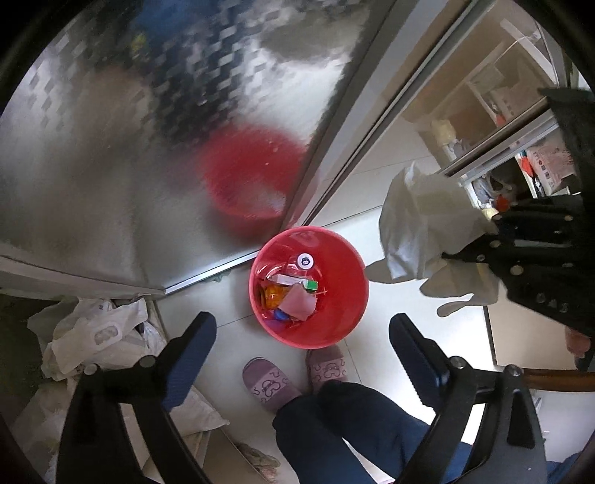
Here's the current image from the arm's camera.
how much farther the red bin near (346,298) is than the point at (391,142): 0.203 meters.
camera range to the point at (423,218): 0.105 meters.
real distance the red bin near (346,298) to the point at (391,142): 0.301 meters.
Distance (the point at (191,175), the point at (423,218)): 0.150 meters.
